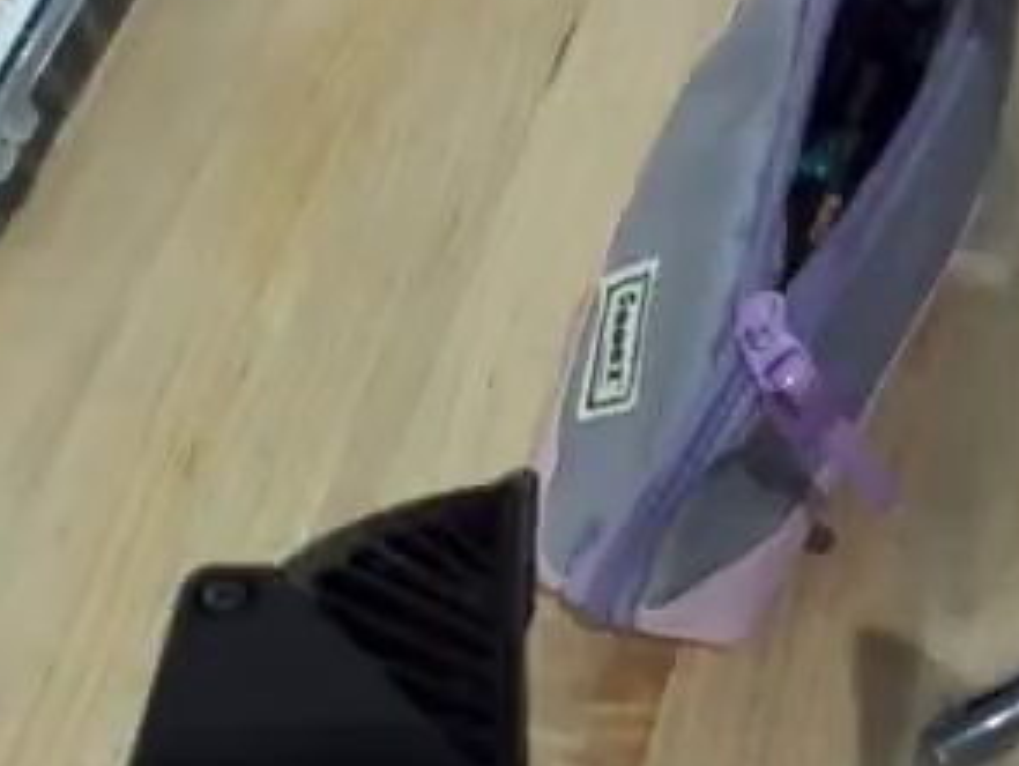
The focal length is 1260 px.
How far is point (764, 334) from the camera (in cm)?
27.2
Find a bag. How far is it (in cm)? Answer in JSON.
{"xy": [854, 77], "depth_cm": 37.2}
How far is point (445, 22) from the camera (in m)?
0.42
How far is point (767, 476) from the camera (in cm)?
29.8
